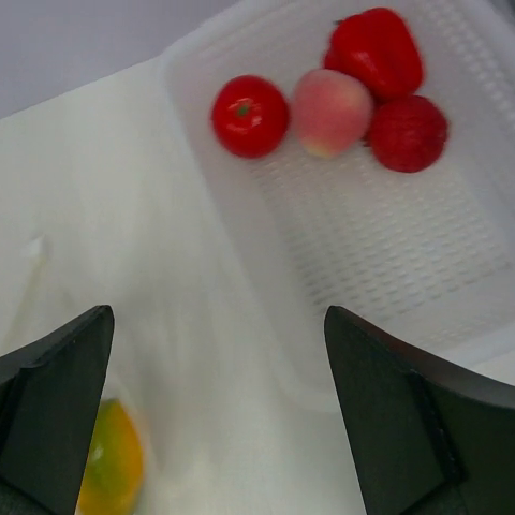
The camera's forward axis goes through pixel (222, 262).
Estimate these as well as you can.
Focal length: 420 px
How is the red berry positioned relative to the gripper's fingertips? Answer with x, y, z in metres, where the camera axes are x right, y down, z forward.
0.157, -0.126, 0.198
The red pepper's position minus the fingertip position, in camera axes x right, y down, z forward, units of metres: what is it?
0.137, -0.206, 0.221
